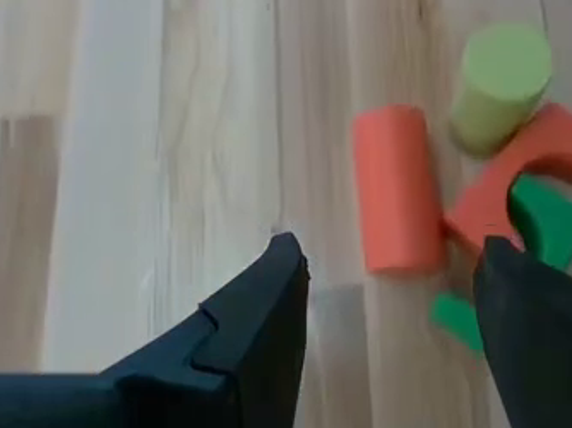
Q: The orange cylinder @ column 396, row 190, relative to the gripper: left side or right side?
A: right
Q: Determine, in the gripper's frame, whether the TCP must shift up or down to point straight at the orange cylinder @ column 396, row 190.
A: down
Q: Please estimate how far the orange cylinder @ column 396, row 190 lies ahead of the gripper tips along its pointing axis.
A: 9.0 cm
